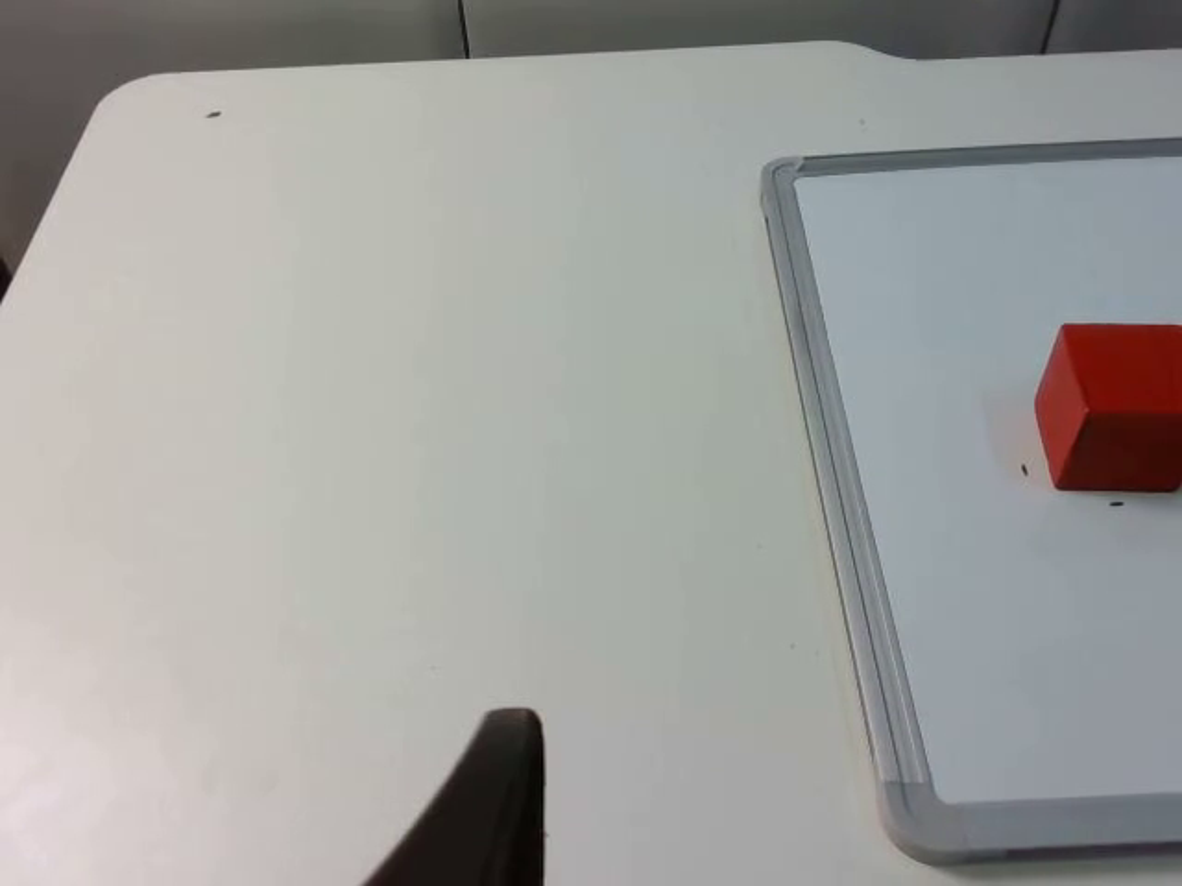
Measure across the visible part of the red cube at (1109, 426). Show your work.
True size ≈ 6.7 cm
Edge pixels: (1109, 325), (1109, 490)
Apparent size = 490 − 325 = 165 px
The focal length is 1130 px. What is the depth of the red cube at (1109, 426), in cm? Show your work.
Distance = focal length × true size ÷ apparent size = 1130 × 6.7 ÷ 165 = 45.9 cm
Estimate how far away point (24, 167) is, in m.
0.871
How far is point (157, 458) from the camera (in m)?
0.523
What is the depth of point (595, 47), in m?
0.796
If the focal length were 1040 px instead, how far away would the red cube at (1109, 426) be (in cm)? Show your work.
Distance = focal length × true size ÷ apparent size = 1040 × 6.7 ÷ 165 = 42.2 cm
